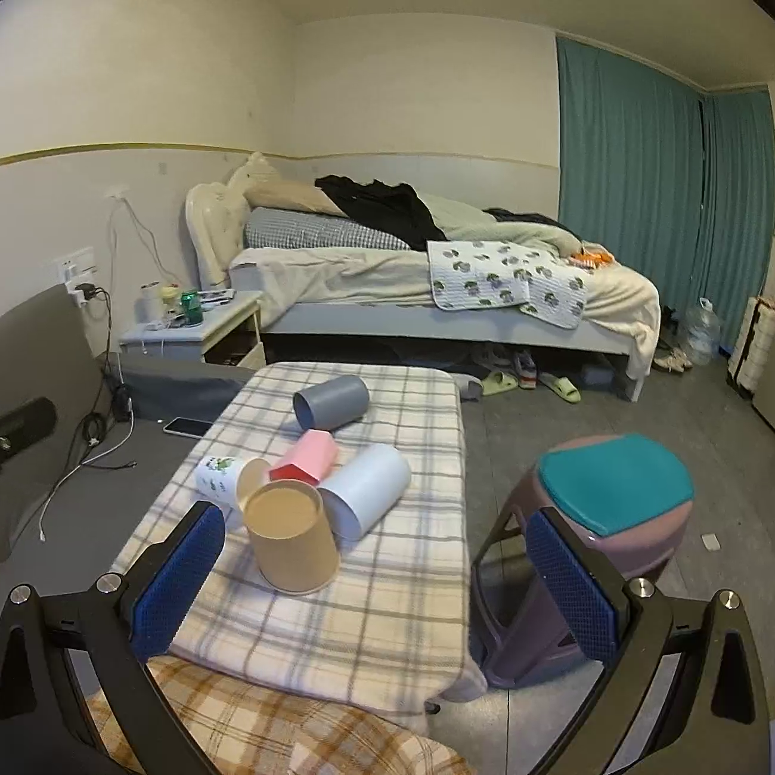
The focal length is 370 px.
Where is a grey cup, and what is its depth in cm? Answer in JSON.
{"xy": [332, 403], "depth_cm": 52.4}
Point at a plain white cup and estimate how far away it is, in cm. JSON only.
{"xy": [365, 489], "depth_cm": 36.7}
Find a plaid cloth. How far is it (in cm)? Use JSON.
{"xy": [377, 608], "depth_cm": 30.8}
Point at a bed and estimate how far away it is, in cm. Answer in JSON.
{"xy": [417, 320], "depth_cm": 146.6}
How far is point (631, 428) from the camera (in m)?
1.348
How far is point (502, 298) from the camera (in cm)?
136.5
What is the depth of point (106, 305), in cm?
98.0
